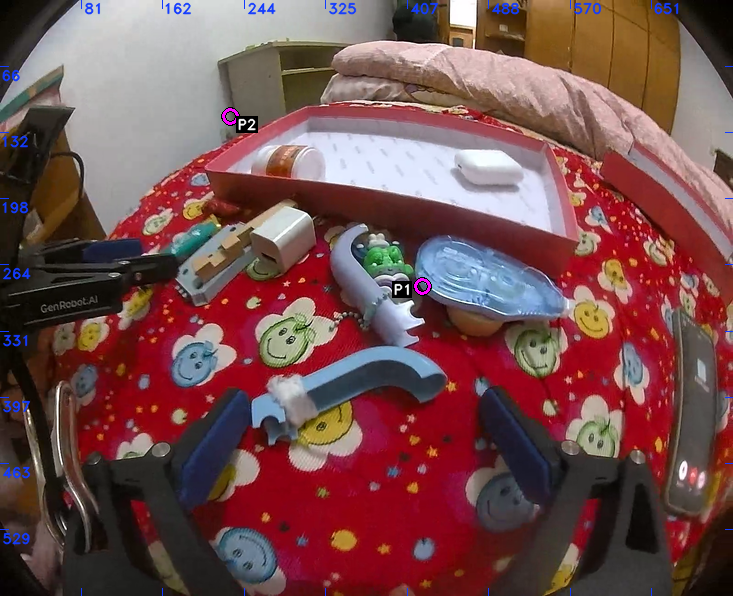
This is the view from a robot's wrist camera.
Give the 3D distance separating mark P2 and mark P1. roughly 64.4 in
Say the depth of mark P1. roughly 5.1 in
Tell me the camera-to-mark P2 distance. roughly 44.7 in
